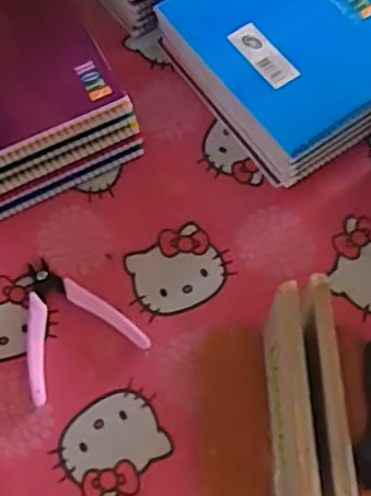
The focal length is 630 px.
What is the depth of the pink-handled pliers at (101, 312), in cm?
52.2
